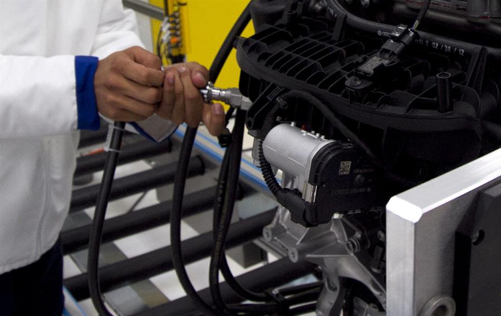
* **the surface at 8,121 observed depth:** 1.30 m
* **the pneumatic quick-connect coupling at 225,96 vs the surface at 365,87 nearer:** The surface at 365,87
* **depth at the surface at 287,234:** 1.22 m
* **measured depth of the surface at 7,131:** 1.31 m
